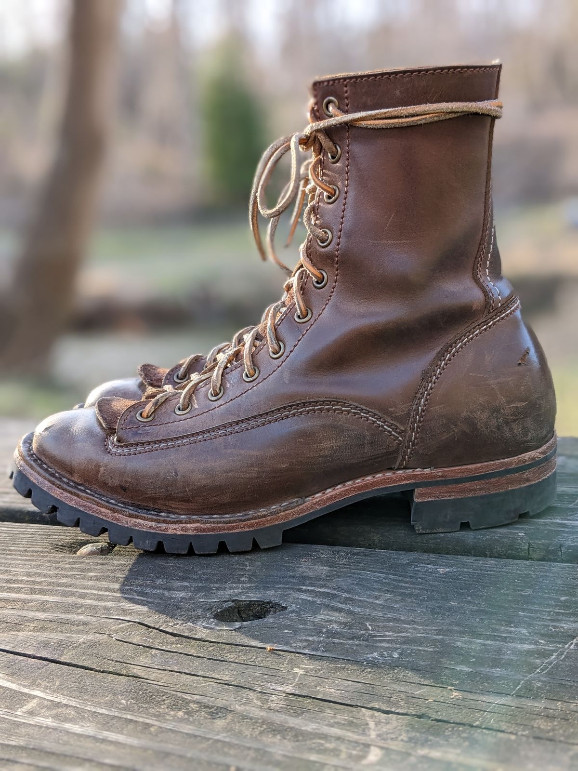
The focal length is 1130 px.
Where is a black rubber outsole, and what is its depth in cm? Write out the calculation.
Position in the image: (272, 535)
Edge pixels: (37, 508), (549, 504)
Size in pixels = √((549 - 37)² + (508 - 504)²) = 512 px
True size ≈ 29.5 cm
Depth = focal length × true size / size in pixels = 1130 × 29.5 / 512 = 65.1 cm
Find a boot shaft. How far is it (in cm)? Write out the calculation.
Position in the image: (411, 202)
Edge pixels: (411, 70), (411, 341)
Size in pixels = 341 - 70 = 271 px
True size ≈ 15.0 cm
Depth = focal length × true size / size in pixels = 1130 × 15.0 / 271 = 62.5 cm
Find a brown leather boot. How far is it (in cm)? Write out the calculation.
Position in the image: (341, 351)
Edge pixels: (152, 547), (499, 69)
Size in pixels = √((499 - 152)² + (547 - 69)²) = 591 px
True size ≈ 33.7 cm
Depth = focal length × true size / size in pixels = 1130 × 33.7 / 591 = 64.4 cm
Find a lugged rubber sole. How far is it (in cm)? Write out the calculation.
Position in the image: (265, 531)
Edge pixels: (38, 508), (554, 493)
Size in pixels = √((554 - 38)² + (508 - 493)²) = 516 px
True size ≈ 29.8 cm
Depth = focal length × true size / size in pixels = 1130 × 29.8 / 516 = 65.3 cm
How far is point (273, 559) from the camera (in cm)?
62.9
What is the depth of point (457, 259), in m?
0.638
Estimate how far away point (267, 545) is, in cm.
63.9
